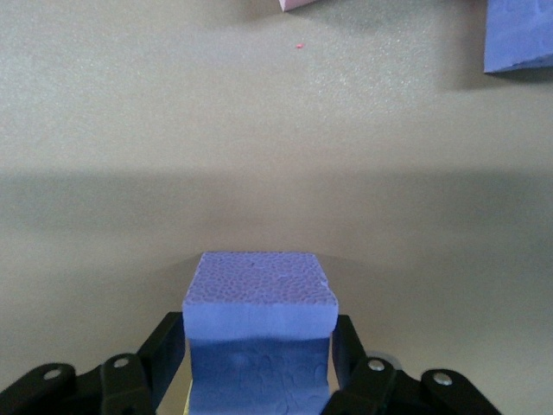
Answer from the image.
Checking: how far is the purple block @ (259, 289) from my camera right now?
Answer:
132 mm
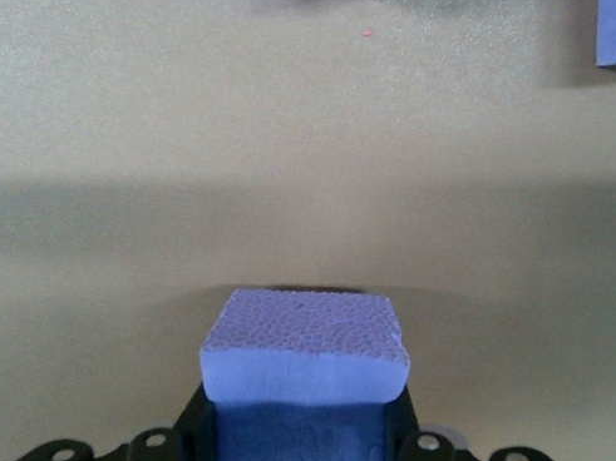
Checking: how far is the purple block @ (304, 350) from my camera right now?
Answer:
131 mm
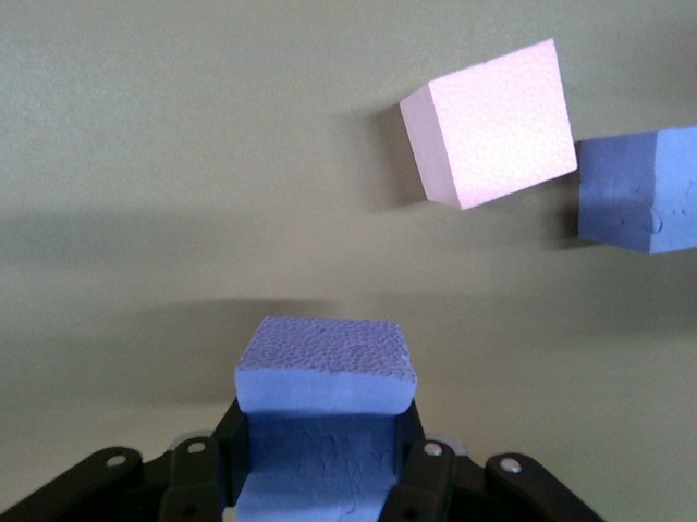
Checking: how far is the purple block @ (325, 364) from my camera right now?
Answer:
135 mm
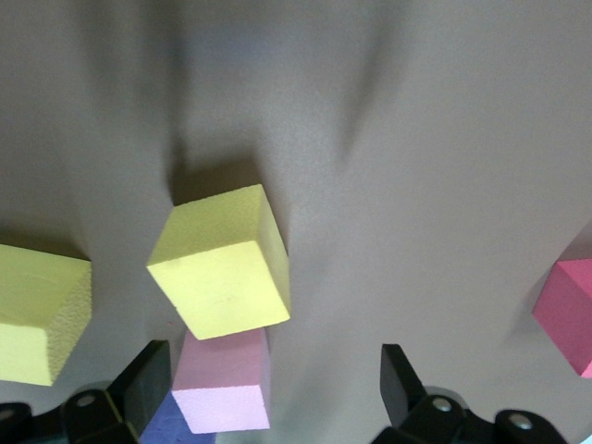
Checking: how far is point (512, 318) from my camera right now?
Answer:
307 mm
